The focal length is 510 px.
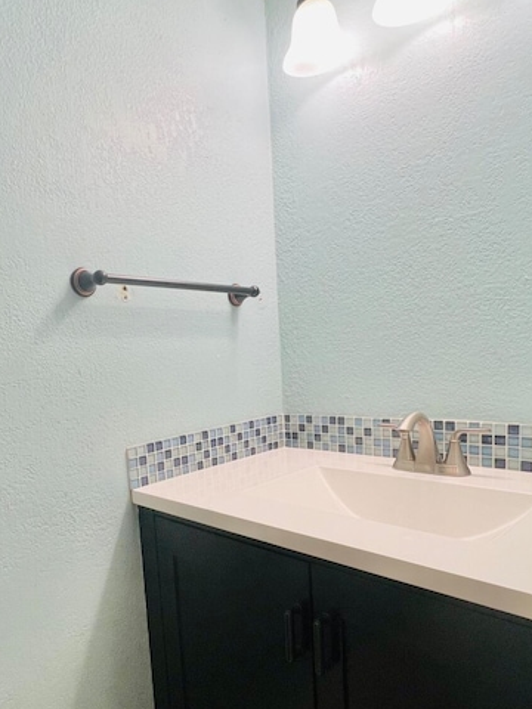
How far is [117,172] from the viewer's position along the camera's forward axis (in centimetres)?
109

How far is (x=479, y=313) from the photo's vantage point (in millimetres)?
1187

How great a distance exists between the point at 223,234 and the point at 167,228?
0.19 meters

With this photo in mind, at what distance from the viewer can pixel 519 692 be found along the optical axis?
2.01 feet

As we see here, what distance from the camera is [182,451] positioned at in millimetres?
1187

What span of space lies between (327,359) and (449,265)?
365 millimetres

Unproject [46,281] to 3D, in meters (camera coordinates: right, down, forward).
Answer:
(-0.43, -0.14, 0.94)

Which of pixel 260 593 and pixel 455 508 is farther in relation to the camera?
pixel 455 508

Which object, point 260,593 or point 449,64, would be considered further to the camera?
point 449,64

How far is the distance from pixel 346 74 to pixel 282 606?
47.9 inches

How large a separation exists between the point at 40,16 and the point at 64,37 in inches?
2.0

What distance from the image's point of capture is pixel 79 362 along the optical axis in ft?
3.22

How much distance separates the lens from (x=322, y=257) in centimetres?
140

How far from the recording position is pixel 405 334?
4.21 ft

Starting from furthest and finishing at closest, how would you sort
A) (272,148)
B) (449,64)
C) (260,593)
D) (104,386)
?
(272,148)
(449,64)
(104,386)
(260,593)

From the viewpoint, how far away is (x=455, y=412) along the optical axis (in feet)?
4.00

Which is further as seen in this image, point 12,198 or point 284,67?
point 284,67

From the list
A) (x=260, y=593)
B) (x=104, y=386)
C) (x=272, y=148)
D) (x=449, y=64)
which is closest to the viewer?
(x=260, y=593)

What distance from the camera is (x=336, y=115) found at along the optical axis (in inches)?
54.1

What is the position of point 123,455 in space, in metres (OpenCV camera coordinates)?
(-0.32, 0.22, 1.06)

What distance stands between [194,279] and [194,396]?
28cm

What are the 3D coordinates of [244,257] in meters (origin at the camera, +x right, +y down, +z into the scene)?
(-0.07, -0.25, 1.38)

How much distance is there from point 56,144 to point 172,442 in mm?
670
